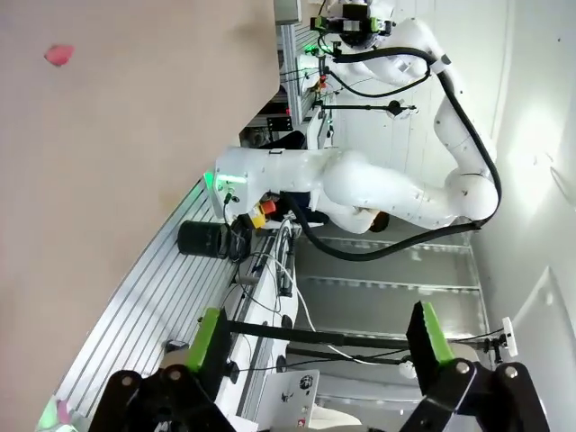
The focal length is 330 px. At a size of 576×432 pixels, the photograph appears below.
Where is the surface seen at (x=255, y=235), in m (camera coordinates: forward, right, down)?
(1.116, -0.113, 0.049)

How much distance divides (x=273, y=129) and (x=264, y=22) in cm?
123.7

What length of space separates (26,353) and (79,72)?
0.256 m

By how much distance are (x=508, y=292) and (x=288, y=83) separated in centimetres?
259.4

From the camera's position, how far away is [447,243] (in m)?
3.230

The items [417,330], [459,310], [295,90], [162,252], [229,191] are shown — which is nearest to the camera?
[417,330]

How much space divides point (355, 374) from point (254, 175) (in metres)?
2.152

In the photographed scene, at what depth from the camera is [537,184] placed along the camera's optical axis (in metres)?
2.185

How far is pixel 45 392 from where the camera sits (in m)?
0.209

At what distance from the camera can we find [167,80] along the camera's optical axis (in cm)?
38.0

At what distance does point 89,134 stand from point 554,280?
2771 millimetres

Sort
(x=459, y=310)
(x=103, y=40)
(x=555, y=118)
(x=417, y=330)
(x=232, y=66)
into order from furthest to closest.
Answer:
(x=459, y=310), (x=555, y=118), (x=232, y=66), (x=103, y=40), (x=417, y=330)

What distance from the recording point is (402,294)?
280.7 cm

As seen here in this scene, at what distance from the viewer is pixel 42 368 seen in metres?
0.212

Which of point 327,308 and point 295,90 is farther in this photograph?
point 327,308

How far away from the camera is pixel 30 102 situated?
191 mm

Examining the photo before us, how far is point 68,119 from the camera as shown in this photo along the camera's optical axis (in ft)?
0.778

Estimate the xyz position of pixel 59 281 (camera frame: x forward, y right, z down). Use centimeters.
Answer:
(24.3, -20.8, 5.5)

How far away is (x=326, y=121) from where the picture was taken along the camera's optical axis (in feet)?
7.635

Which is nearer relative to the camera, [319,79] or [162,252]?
[162,252]

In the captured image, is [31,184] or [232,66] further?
[232,66]

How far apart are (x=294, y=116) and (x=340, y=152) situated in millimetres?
1093

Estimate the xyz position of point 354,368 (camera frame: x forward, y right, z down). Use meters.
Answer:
(2.410, 0.533, 1.188)
